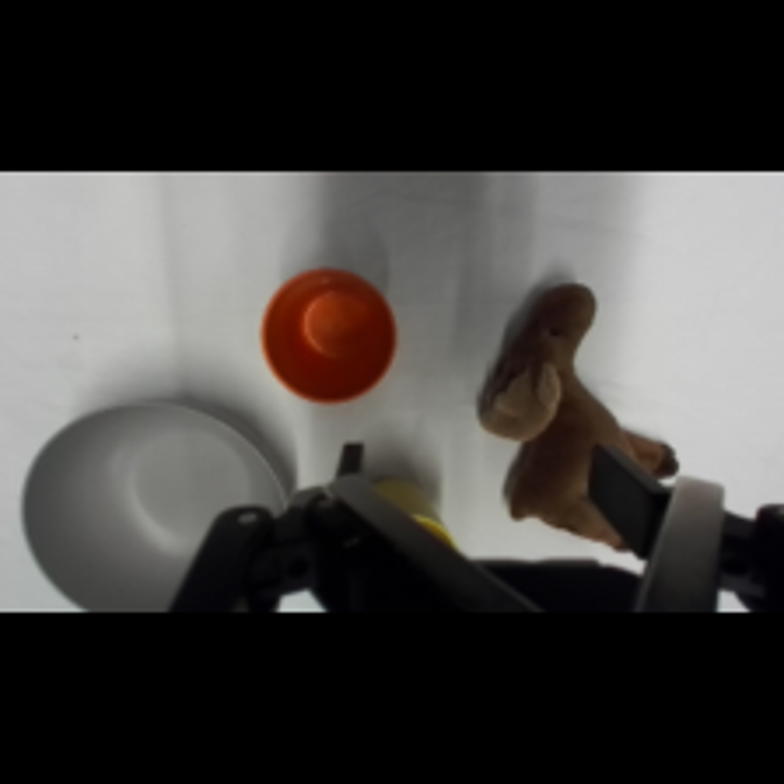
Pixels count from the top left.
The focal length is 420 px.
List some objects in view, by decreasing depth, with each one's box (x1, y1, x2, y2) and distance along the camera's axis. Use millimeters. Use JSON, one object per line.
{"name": "gray bowl", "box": [24, 402, 287, 612], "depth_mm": 340}
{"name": "yellow cup", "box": [374, 480, 458, 550], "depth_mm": 328}
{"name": "orange cup", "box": [262, 270, 396, 402], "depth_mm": 327}
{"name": "brown plush toy", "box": [480, 287, 679, 550], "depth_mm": 297}

